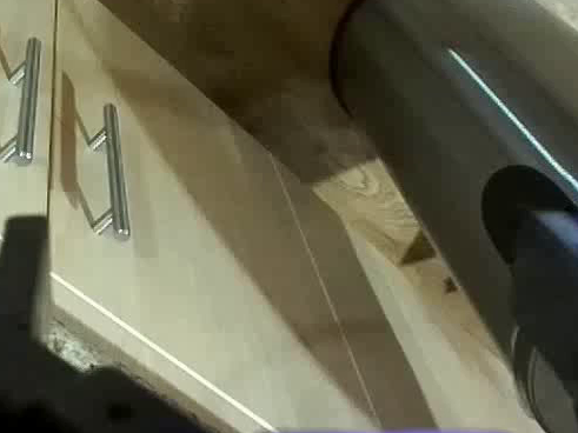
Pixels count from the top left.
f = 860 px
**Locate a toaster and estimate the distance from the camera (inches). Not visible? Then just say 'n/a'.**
n/a

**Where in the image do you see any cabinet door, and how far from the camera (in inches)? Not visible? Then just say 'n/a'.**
205,246, 31.1 inches

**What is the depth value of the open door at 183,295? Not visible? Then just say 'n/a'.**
n/a

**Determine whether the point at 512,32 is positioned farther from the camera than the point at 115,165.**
Yep

